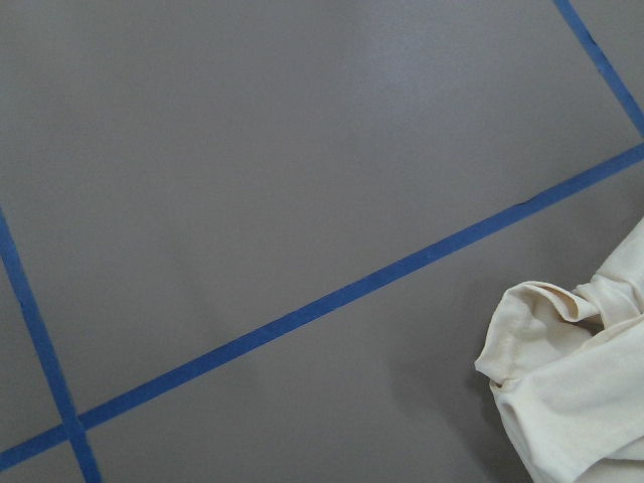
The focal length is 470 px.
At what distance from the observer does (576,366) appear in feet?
0.865

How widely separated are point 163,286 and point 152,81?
0.445 ft

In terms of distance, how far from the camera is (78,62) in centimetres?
30.9

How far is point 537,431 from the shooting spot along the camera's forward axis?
0.858 ft

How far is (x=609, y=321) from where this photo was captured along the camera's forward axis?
0.269 meters

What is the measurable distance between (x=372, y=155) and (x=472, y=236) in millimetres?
81

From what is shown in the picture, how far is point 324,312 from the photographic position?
0.926 feet

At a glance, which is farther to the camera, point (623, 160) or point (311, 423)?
point (623, 160)

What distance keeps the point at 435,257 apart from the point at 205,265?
14.1cm

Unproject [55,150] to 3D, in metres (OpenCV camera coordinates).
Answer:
(-0.171, -0.060, 0.299)

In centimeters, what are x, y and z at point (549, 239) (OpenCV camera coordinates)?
(14.1, -0.3, 29.0)

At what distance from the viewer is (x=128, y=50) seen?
1.020 ft

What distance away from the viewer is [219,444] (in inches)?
10.63

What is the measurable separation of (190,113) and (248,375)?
0.558ft

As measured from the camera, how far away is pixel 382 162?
0.298m

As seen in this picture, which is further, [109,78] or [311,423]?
[109,78]

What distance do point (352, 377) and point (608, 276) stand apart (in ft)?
0.546

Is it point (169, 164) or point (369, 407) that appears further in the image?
point (169, 164)

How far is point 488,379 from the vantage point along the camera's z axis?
27.5 centimetres

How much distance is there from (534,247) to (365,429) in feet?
0.494

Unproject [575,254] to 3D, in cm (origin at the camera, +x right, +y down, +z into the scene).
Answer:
(15.6, 0.6, 28.9)
